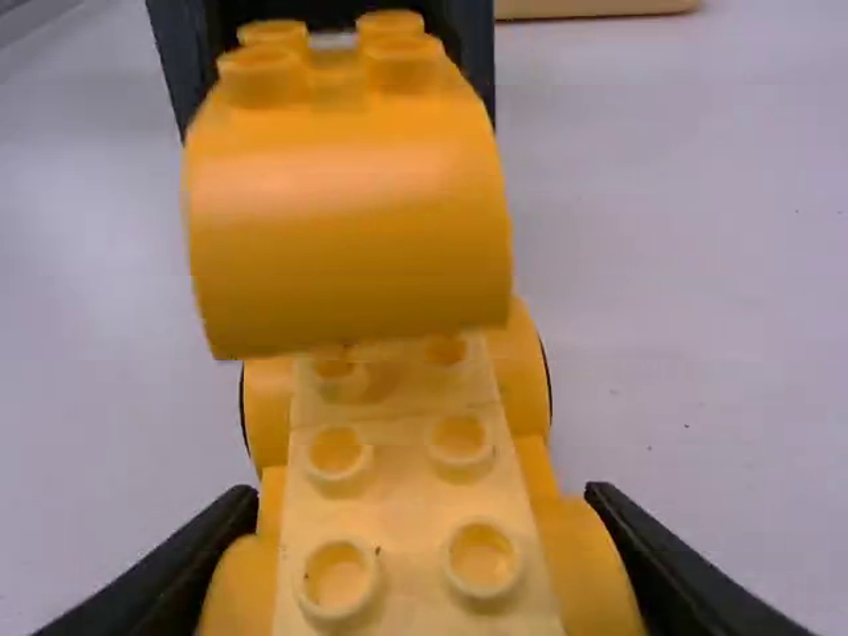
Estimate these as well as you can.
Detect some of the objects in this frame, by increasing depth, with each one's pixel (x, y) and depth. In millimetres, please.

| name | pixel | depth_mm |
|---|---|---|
| yellow curved toy brick | [330, 196] | 49 |
| yellow toy brick vehicle | [346, 217] | 50 |

